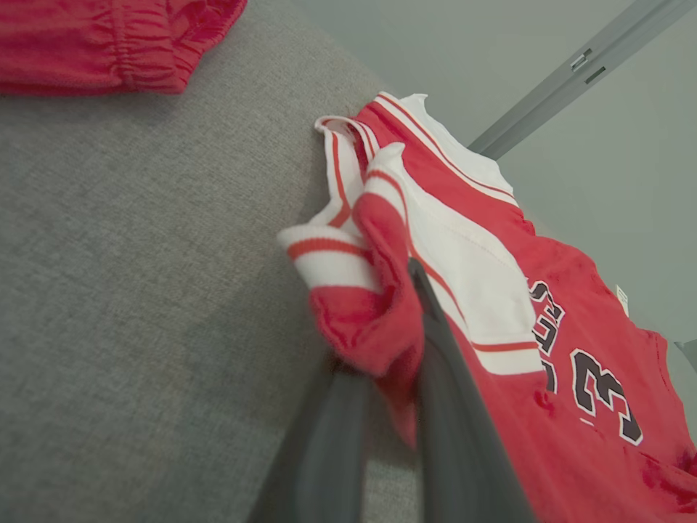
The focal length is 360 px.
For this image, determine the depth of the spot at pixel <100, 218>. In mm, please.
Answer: 113 mm
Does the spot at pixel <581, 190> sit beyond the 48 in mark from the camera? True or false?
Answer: false
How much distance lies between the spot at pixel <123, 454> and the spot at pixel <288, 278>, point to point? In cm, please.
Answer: 7.1 cm
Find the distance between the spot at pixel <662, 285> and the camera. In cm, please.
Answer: 78.3 cm
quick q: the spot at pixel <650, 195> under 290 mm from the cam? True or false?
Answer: false
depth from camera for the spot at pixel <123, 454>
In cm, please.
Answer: 9.3 cm
